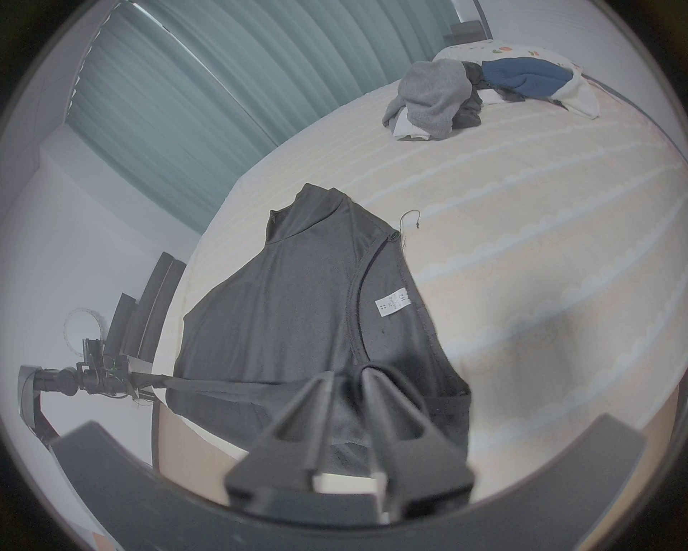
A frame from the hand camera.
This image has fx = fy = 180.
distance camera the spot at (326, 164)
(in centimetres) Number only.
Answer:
45.5
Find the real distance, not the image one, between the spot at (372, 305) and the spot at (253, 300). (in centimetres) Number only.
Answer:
22.2
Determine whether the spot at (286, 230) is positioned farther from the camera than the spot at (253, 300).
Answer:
yes
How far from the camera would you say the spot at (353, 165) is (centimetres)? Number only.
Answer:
37.5
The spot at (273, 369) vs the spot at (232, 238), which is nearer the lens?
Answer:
spot at (273, 369)
